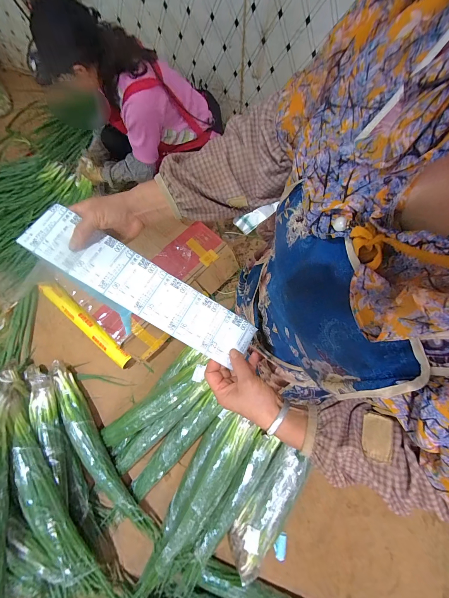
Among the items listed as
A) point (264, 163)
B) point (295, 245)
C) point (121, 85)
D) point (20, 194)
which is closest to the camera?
point (295, 245)

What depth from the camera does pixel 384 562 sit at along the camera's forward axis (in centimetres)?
99.3

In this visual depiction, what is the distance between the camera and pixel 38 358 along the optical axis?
3.888 ft

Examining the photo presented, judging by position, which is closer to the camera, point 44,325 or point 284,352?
point 284,352

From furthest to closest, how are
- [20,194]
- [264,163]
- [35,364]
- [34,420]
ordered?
[20,194], [35,364], [34,420], [264,163]

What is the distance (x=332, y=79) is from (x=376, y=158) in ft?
0.33

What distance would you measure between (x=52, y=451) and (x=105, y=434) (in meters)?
0.18

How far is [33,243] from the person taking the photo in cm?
32.6

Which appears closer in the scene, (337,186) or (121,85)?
(337,186)

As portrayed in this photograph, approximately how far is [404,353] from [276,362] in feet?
1.04

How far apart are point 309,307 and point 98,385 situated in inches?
48.26

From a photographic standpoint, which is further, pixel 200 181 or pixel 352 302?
pixel 200 181

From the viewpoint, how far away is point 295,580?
3.078ft

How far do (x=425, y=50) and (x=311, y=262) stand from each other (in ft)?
0.51

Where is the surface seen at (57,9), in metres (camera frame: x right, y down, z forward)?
(-0.448, -0.774, 0.674)

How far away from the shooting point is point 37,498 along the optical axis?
2.827ft

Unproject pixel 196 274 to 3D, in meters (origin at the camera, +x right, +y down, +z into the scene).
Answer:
(-0.132, -0.112, 1.172)

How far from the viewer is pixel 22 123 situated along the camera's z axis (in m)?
1.45

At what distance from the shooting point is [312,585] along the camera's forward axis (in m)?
0.93

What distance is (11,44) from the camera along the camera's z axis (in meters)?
1.59

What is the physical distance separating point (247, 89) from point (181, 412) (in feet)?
5.20

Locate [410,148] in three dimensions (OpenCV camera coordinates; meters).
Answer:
(0.127, -0.102, 0.172)

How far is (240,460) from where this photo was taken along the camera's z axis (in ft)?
3.29
